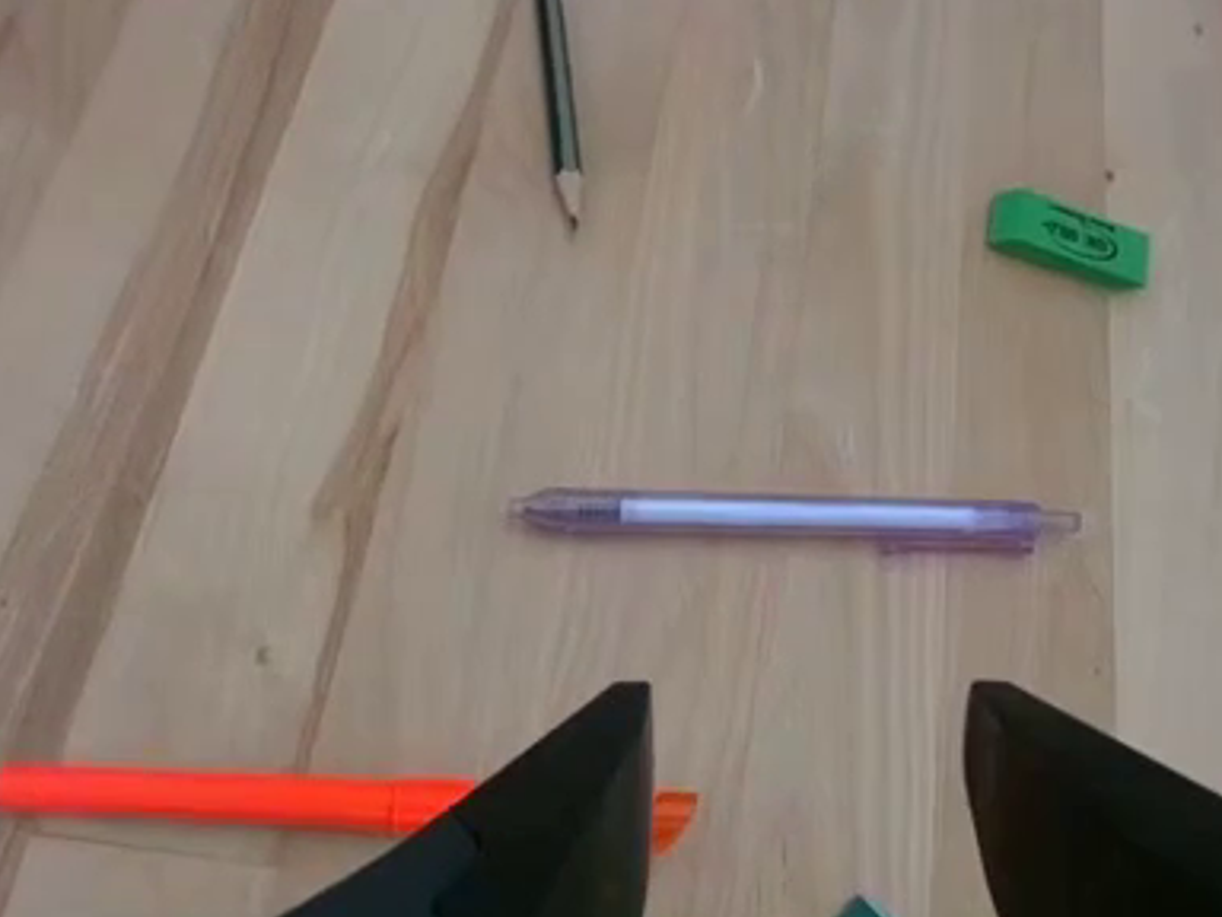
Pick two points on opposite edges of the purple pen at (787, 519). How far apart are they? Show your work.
Real size ≈ 14.7 cm
Opposite edges: (513, 512), (1076, 528)
Apparent size = sqrt((1076 - 513)^2 + (528 - 512)^2) = 563 px
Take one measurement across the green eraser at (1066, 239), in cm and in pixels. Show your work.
Real size ≈ 5.0 cm
Opposite edges: (991, 212), (1147, 269)
Apparent size = sqrt((1147 - 991)^2 + (269 - 212)^2) = 166 px
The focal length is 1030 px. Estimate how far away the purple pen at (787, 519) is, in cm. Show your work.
Depth = focal length * real size / apparent size = 1030 * 14.7 / 563 = 26.9 cm
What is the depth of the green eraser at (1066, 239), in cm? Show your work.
Depth = focal length * real size / apparent size = 1030 * 5.0 / 166 = 31.0 cm
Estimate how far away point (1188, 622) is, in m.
0.272
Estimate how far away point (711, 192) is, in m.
0.286
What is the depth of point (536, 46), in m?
0.290
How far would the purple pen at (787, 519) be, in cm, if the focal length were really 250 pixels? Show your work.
Depth = focal length * real size / apparent size = 250 * 14.7 / 563 = 6.5 cm
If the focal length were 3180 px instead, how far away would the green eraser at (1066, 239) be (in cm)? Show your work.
Depth = focal length * real size / apparent size = 3180 * 5.0 / 166 = 95.8 cm
